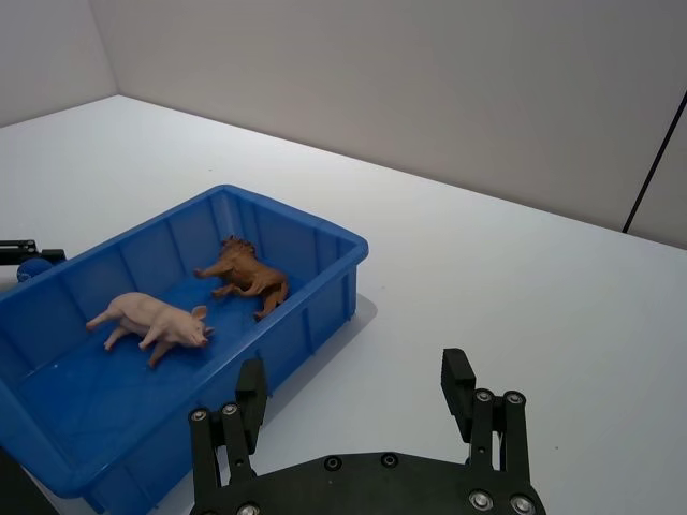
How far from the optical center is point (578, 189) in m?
0.472

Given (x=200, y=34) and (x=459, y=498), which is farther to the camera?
(x=200, y=34)

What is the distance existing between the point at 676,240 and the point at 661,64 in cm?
18.2

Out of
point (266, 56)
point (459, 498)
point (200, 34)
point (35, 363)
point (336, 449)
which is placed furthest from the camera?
point (200, 34)

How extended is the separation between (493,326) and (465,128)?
269 mm

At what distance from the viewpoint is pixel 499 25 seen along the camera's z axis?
43.1 centimetres

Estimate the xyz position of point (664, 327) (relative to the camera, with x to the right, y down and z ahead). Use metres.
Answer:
(0.266, 0.057, 0.343)

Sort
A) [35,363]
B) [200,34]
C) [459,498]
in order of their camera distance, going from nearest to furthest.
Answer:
1. [459,498]
2. [35,363]
3. [200,34]

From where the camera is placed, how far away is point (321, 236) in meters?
0.356

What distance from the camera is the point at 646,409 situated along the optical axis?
0.947 feet

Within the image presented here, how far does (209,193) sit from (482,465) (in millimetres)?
348

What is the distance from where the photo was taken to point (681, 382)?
30.4 cm

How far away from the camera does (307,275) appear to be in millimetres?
393

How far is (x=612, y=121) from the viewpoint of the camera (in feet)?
1.368

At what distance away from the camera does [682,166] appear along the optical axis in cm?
40.3

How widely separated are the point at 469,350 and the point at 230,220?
0.836 ft

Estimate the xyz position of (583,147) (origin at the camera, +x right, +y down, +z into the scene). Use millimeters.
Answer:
(258, -118, 446)

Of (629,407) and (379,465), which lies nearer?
(379,465)

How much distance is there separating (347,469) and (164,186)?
53.8 centimetres

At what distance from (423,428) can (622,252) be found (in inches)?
11.49

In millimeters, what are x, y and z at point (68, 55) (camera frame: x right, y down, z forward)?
(-521, -388, 800)

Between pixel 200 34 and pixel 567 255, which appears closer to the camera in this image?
pixel 567 255

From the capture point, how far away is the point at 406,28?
0.489 m
